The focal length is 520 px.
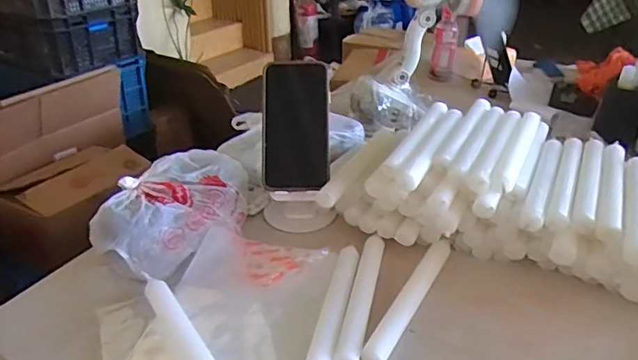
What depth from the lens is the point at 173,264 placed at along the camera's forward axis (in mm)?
577

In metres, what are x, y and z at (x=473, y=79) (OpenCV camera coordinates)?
(0.349, -0.226, 1.171)

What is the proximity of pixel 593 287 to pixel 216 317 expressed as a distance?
0.395 metres

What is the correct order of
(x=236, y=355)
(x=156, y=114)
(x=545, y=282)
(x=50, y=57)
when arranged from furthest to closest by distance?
(x=156, y=114), (x=50, y=57), (x=545, y=282), (x=236, y=355)

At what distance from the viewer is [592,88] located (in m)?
1.025

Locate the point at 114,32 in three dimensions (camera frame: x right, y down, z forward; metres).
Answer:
(-0.812, -0.585, 2.057)

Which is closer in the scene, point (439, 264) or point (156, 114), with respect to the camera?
point (439, 264)

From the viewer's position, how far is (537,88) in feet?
3.713

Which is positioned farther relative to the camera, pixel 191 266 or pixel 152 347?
pixel 191 266

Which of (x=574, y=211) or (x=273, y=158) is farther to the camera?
(x=273, y=158)

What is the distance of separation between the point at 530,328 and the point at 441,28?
2.682 ft

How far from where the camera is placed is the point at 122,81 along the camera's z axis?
206.9 cm

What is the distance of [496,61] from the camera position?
1137 millimetres

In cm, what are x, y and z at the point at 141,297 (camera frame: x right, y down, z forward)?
(-18.5, 12.3, 54.2)

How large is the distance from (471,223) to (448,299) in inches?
3.89

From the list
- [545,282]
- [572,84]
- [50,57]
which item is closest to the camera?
[545,282]

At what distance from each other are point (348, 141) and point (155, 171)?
317 mm

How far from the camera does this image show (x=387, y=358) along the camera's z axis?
465 millimetres

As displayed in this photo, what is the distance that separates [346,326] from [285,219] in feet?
0.734

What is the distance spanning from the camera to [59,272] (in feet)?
1.937

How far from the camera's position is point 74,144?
6.320 feet

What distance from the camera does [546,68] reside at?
1282 mm

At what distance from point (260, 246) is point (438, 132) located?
0.256 m
